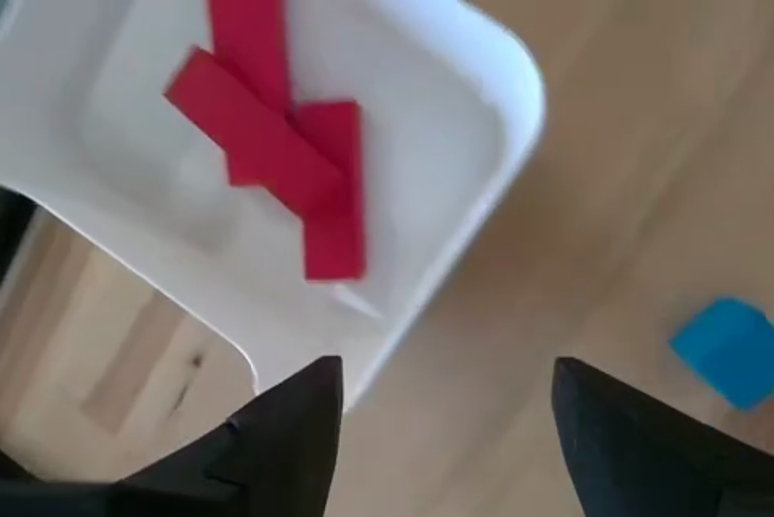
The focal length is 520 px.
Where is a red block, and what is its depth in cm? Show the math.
Position in the image: (253, 134)
Opposite edges: (181, 69), (329, 200)
Apparent span = √((329 - 181)² + (200 - 69)²) = 198 px
True span ≈ 7.9 cm
Depth = focal length · true span / apparent span = 520 · 7.9 / 198 = 20.7 cm
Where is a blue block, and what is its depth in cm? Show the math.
Position in the image: (729, 343)
Opposite edges: (707, 381), (769, 322)
Apparent span = √((769 - 707)² + (381 - 322)²) = 86 px
True span ≈ 3.1 cm
Depth = focal length · true span / apparent span = 520 · 3.1 / 86 = 18.7 cm
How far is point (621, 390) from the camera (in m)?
0.089
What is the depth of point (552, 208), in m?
0.226
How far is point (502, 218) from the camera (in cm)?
23.0
